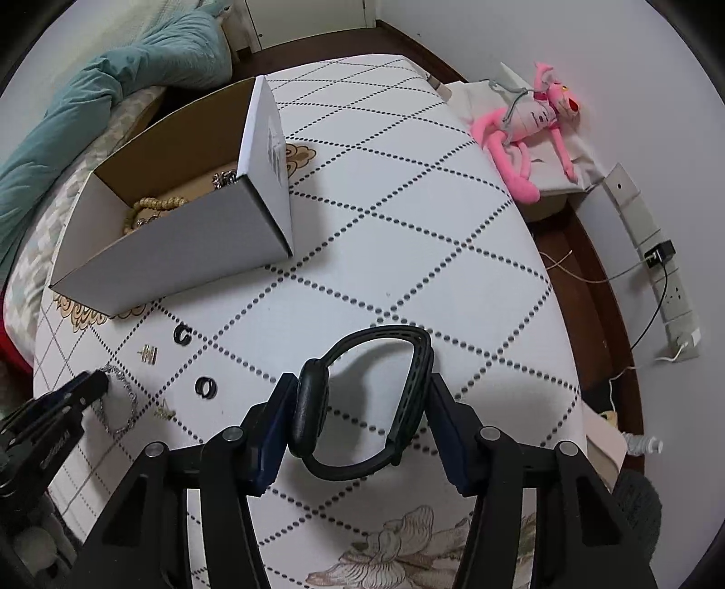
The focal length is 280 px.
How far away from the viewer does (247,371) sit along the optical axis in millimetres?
146

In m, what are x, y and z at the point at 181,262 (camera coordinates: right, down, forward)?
(-0.103, -0.026, 0.136)

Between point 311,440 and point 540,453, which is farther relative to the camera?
point 311,440

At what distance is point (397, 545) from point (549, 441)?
0.10 meters

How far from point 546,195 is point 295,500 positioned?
2.168 feet

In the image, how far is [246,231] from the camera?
0.426 ft

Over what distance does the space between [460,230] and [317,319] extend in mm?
102

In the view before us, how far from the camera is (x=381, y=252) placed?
0.529ft

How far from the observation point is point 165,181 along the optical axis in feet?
0.62

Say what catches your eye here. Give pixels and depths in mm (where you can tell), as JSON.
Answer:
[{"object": "teal blanket", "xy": [113, 81]}, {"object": "white cardboard box", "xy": [190, 240], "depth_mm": 121}, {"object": "pink plush toy", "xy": [530, 122], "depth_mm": 455}, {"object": "black watch", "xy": [362, 407], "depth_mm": 135}]

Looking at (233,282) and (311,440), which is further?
(233,282)

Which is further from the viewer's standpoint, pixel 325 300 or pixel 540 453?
pixel 325 300

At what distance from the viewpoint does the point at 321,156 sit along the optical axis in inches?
7.58

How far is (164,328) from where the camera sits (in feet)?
0.52

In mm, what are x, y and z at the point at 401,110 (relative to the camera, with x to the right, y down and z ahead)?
(37, -178, 206)

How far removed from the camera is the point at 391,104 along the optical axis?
0.691 feet

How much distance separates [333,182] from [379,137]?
6.1 cm

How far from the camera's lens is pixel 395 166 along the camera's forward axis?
183mm
